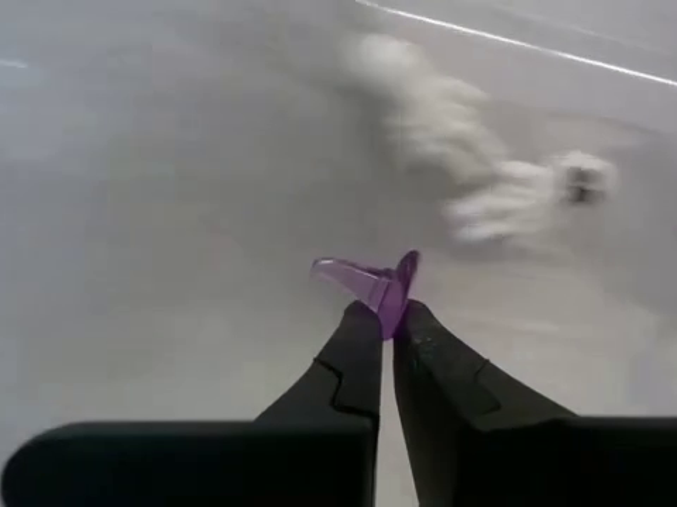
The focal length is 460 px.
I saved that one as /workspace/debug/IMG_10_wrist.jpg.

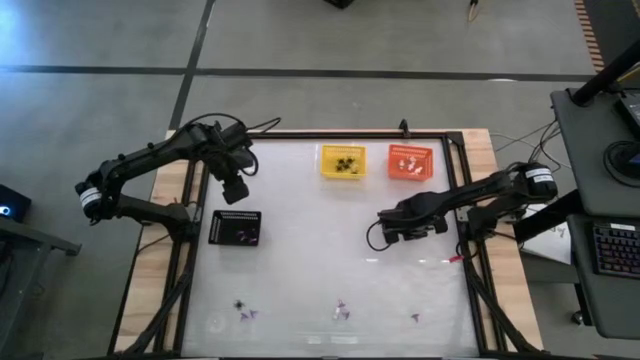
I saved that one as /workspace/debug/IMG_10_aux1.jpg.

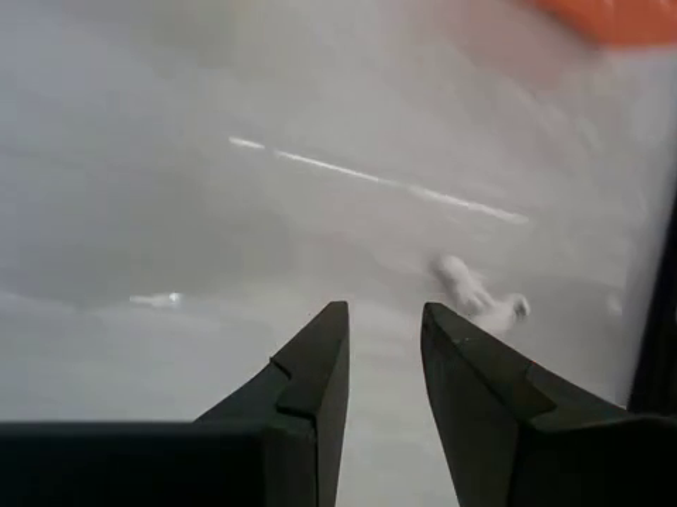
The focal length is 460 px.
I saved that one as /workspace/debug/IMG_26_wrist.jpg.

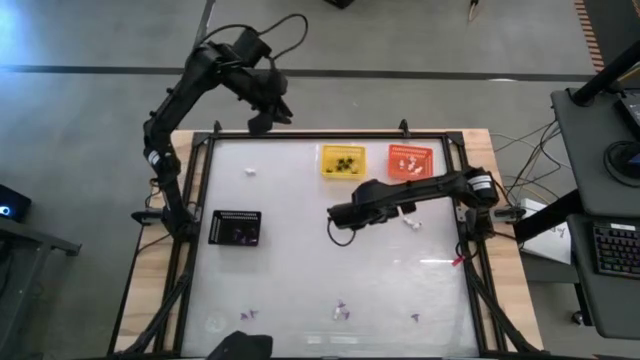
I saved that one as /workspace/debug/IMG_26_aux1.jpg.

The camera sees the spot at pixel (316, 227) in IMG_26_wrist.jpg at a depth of 8.5 inches.
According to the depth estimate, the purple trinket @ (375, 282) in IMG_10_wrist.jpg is 4.3 inches from the camera.
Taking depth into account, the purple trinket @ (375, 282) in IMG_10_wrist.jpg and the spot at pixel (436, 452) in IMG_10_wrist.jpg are 1.8 inches apart.
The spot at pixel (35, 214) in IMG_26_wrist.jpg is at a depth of 7.0 inches.
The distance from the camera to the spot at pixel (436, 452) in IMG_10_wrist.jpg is 2.9 inches.
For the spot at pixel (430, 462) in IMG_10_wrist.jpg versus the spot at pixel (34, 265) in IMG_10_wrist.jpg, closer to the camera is the spot at pixel (430, 462) in IMG_10_wrist.jpg.
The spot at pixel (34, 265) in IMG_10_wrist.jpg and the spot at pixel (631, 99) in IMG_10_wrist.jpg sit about 5.4 inches from each other.
